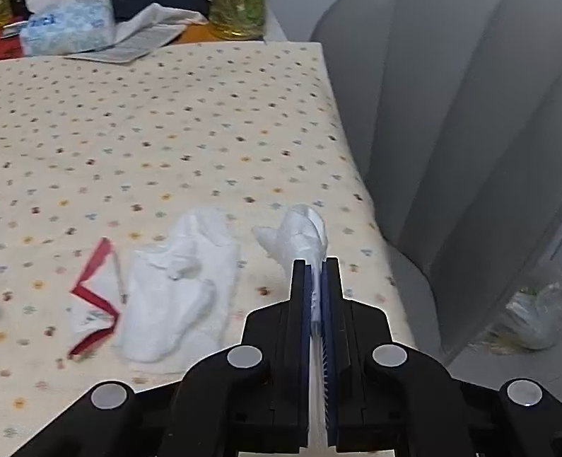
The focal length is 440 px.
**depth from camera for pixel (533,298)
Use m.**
0.908 m or so.

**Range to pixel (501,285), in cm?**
About 48.3 cm.

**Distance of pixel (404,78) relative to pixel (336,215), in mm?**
My estimate is 380 mm.

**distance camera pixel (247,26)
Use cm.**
58.5 cm, roughly.

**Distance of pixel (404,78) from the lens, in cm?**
Estimated at 61.2 cm.

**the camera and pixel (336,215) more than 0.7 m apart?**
No.

